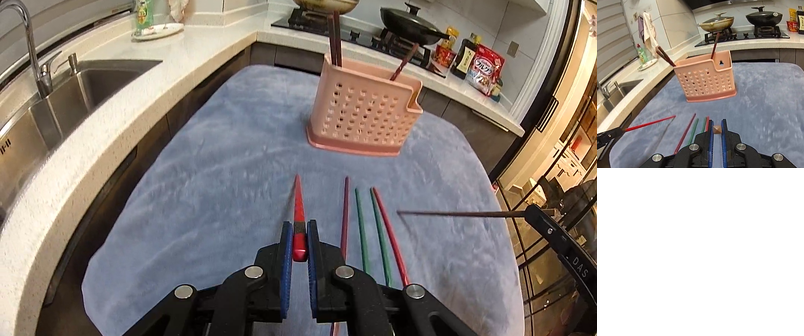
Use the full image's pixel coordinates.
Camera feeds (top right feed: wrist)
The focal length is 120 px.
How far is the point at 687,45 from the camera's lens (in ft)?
3.80

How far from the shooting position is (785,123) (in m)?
0.24

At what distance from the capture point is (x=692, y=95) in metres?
0.43

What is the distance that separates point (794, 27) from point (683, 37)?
109.0cm

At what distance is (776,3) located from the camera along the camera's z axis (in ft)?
2.77

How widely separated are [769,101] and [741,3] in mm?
1171

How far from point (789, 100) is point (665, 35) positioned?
95.9 cm

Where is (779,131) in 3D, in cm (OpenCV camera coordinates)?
(19.1, 11.5, 22.9)

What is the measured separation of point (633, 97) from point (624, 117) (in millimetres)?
109

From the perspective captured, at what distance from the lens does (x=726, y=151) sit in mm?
65

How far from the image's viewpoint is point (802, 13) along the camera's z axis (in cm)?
59.5

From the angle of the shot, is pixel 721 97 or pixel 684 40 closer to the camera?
pixel 721 97

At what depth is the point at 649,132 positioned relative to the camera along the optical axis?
1.206 ft

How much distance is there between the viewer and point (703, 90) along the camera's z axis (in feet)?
1.32

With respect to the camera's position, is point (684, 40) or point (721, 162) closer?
point (721, 162)

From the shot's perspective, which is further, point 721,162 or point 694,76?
point 694,76

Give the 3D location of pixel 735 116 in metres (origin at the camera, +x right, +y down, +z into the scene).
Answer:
(0.098, 0.094, 0.321)
